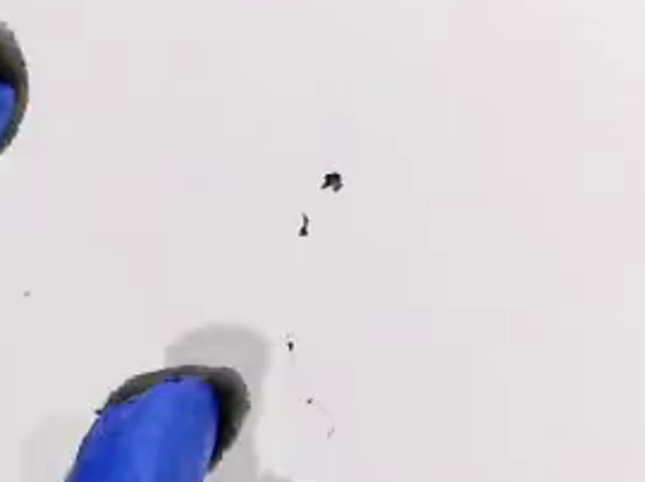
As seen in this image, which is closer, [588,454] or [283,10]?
[588,454]

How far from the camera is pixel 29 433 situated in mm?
185

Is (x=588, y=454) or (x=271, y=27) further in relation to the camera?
(x=271, y=27)

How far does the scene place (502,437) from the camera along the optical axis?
14.5cm

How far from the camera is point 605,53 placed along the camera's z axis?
16.0 cm

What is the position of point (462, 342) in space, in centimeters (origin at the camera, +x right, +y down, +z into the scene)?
(2.0, 1.4, 15.3)

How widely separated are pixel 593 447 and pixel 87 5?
0.457ft

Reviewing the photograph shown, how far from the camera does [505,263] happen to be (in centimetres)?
15.5

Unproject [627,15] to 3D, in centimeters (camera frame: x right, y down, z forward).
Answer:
(4.4, -3.3, 16.1)

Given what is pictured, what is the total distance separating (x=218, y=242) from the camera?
7.12 inches

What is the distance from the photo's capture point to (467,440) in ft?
0.482

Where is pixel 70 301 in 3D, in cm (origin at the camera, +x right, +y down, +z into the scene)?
(-4.5, 1.1, 19.2)

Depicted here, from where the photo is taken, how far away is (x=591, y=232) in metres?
0.150

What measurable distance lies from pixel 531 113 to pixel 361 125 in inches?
1.11

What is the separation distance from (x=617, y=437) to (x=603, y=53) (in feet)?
0.187

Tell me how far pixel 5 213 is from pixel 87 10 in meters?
0.046

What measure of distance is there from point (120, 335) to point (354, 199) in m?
0.048

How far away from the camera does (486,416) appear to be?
0.483 feet

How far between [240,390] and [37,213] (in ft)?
0.213

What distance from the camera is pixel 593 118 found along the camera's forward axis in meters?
0.157
